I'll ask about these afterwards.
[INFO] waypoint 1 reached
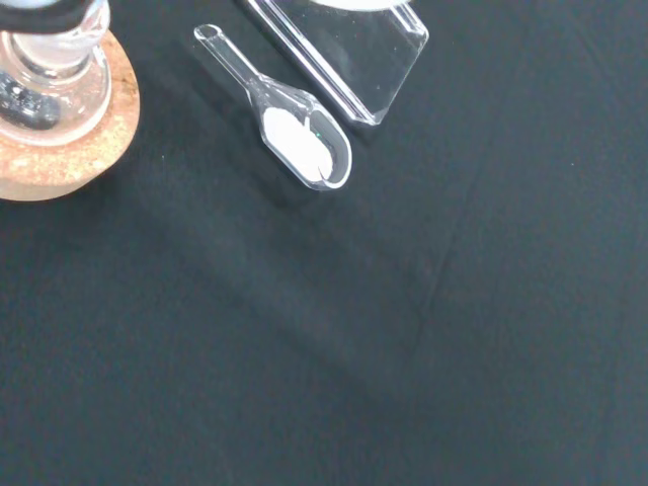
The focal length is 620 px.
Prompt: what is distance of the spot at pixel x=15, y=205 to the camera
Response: It's about 0.245 m away.

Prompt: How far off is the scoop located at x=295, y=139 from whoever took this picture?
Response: I'd say 0.329 m.

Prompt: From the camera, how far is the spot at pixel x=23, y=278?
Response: I'd estimate 0.242 m.

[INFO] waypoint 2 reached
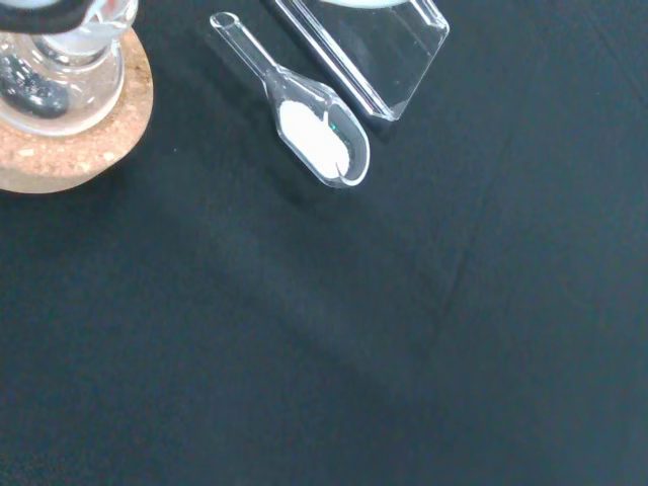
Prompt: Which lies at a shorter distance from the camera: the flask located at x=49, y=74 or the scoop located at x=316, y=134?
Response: The flask is closest.

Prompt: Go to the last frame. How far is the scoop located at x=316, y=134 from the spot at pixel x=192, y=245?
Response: Straight line: 0.089 m.

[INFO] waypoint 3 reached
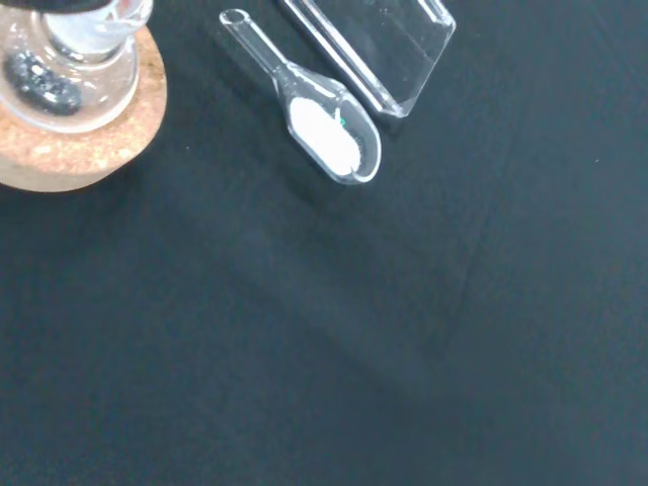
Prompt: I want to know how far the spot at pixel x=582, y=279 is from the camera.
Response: The spot at pixel x=582, y=279 sits about 0.468 m away.

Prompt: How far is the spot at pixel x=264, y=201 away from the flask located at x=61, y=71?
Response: Approximately 0.112 m.

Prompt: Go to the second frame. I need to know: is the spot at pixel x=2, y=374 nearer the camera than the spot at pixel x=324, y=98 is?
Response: yes

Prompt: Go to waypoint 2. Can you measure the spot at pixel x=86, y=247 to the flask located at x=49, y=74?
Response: Looks like 0.069 m.

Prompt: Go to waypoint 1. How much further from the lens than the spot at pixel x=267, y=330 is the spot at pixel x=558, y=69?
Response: 0.232 m farther.

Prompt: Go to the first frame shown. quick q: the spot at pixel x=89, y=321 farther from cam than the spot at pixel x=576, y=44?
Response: no

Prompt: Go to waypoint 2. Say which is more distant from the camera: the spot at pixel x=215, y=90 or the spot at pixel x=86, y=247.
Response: The more distant is the spot at pixel x=215, y=90.

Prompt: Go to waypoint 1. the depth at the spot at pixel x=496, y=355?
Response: That's 0.421 m.

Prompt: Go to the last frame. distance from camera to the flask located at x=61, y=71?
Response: The camera is 0.204 m from the flask located at x=61, y=71.

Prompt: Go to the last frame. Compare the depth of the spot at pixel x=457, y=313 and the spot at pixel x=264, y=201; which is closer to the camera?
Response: The closer one is the spot at pixel x=264, y=201.

